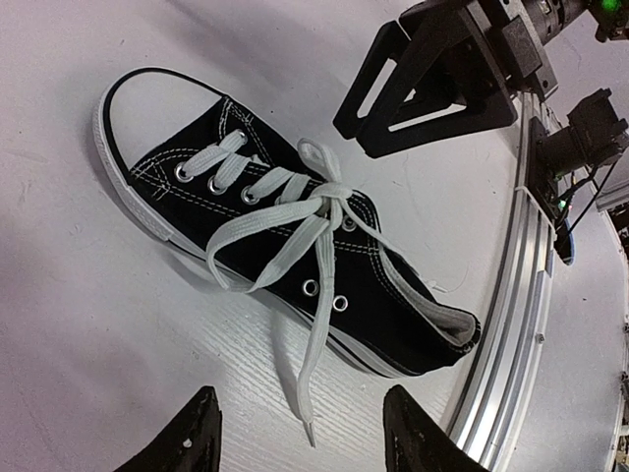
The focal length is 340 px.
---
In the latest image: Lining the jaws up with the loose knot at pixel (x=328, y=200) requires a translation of 1.0 cm right and 3.2 cm up.
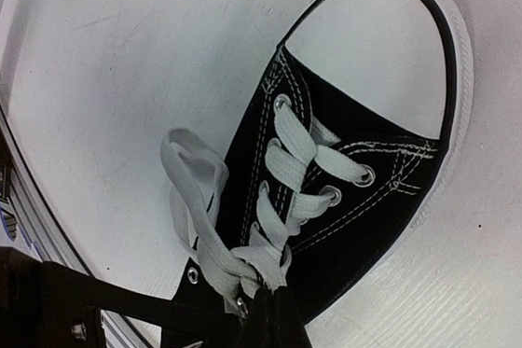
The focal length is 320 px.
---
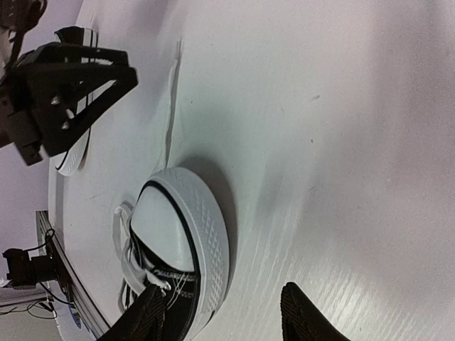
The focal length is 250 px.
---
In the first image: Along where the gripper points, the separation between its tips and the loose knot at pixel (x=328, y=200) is 8.7 cm.
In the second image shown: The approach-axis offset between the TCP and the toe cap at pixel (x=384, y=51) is 4.3 cm.
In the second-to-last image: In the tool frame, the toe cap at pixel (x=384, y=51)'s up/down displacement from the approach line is 6.8 cm up.
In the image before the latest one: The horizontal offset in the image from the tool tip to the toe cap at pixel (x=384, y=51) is 3.5 cm right.
